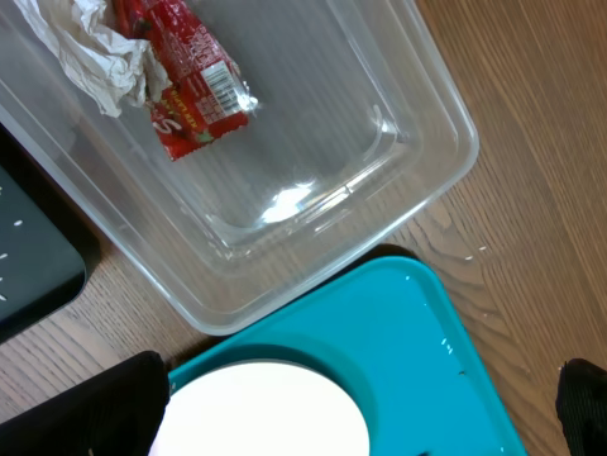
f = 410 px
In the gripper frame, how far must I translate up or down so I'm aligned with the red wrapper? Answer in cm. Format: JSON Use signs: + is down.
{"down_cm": -2.6}
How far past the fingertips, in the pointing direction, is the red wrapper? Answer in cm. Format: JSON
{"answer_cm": 20.5}
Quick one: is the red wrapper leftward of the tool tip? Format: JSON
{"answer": true}
